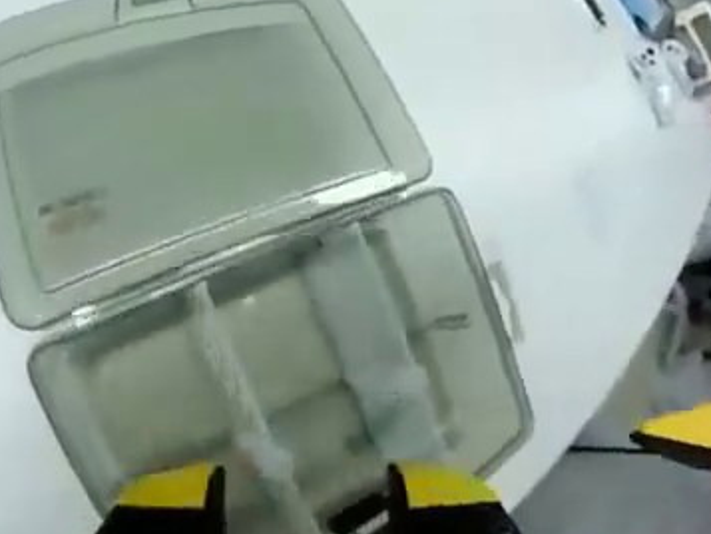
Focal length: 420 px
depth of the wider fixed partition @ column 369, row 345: 6 inches
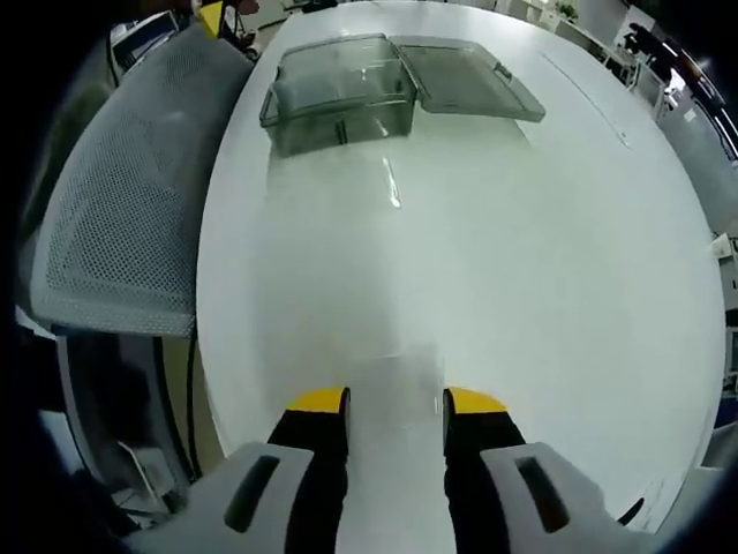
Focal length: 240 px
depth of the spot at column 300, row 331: 6 inches
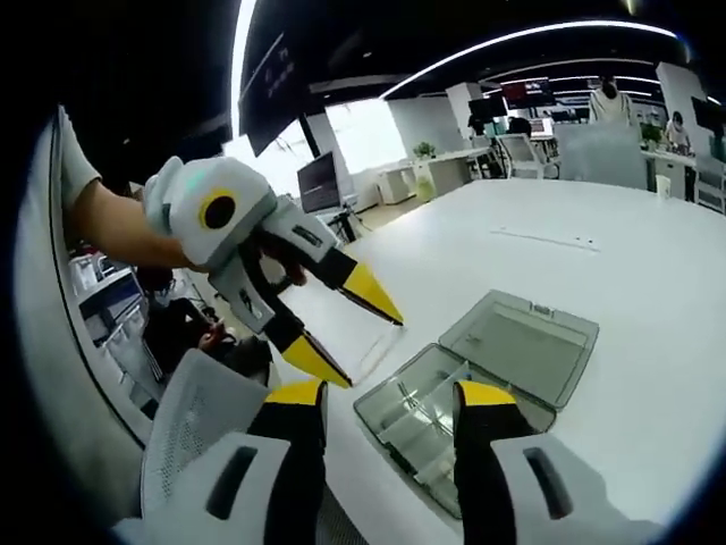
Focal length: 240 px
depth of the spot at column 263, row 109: 28 inches
